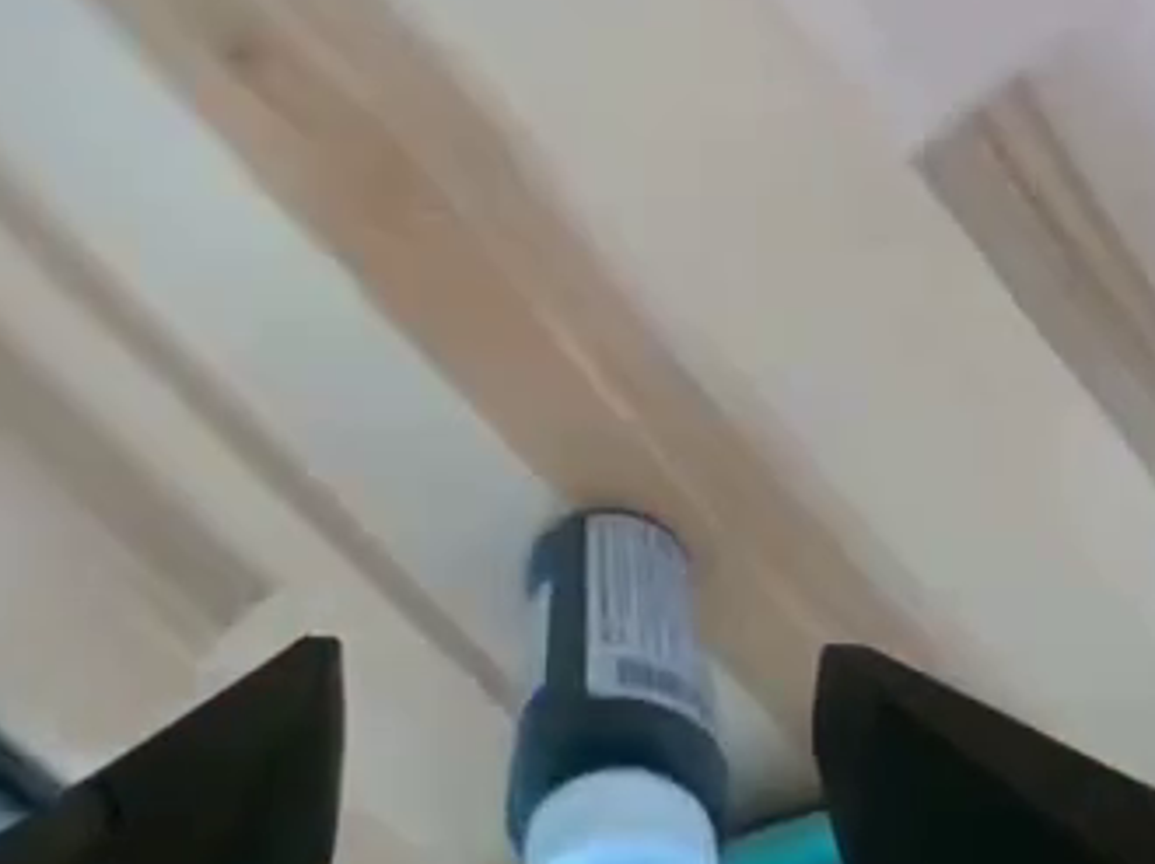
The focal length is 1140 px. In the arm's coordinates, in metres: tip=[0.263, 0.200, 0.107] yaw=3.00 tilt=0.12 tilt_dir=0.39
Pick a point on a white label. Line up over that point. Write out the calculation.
White label: at (642, 662)
Going straight down, the gripper lands at: (597, 343)
Offset right in the image ≈ 0.008 m
Offset up in the image ≈ -0.037 m
Image right, in the arm's axes = (cos(yaw), sin(yaw)) = (cos(3.00), sin(3.00)) = (-0.990, 0.141)
Image up, in the arm's axes = (-sin(yaw), cos(yaw)) = (-0.141, -0.990)
Move = offset right × image right + offset up × image up = 0.008 × (-0.990, 0.141) + (-0.037) × (-0.141, -0.990) = (-0.003, 0.038) m
Target = tip + move = (0.263, 0.200) + (-0.003, 0.038) = (0.260, 0.238) m
Length of the move = √((-0.003)² + 0.038²) = 0.038 m
Lined up before the move (within 0.02 m)? 0.038 ≥ 0.02, so no
